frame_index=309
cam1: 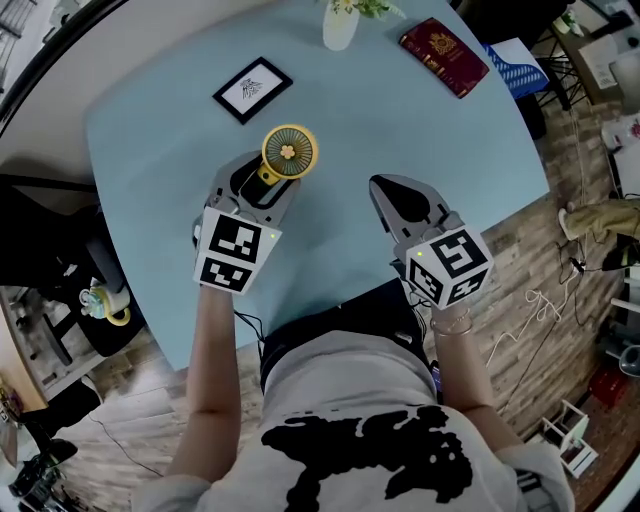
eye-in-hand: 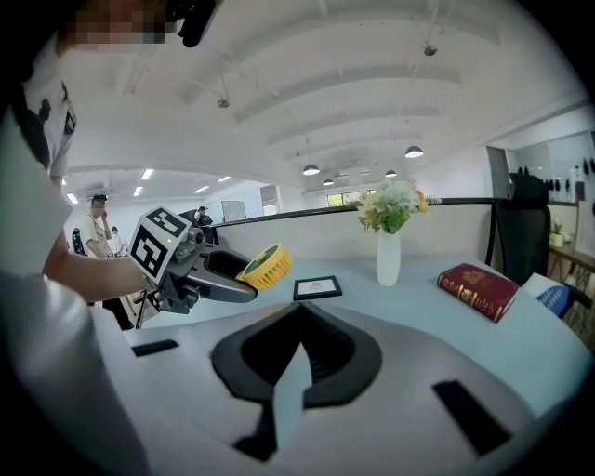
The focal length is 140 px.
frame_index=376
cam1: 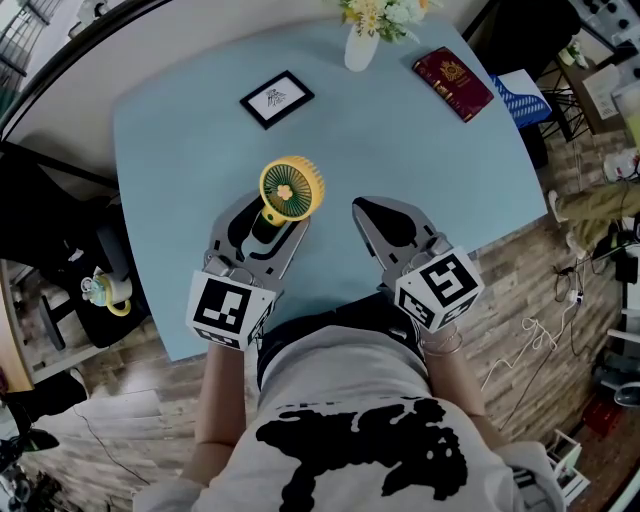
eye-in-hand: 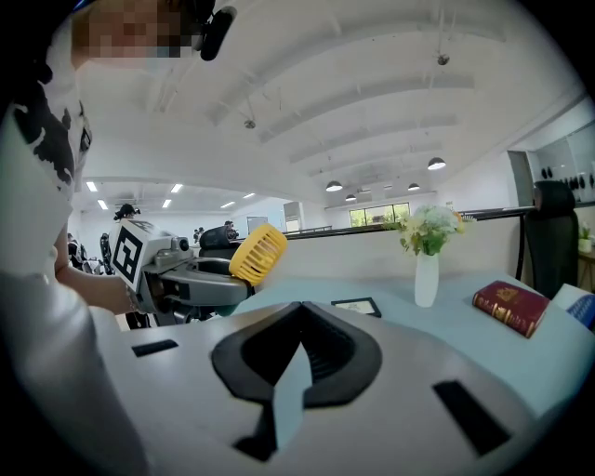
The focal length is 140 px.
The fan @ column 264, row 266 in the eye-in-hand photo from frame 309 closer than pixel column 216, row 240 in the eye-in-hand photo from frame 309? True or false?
True

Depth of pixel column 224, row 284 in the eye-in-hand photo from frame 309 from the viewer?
16.5 centimetres

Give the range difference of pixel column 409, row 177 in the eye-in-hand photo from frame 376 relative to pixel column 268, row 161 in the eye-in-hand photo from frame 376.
67.9 centimetres

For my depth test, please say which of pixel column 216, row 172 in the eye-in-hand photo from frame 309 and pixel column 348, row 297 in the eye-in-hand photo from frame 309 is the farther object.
Pixel column 216, row 172 in the eye-in-hand photo from frame 309

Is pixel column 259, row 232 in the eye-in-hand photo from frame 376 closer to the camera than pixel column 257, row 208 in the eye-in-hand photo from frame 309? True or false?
True

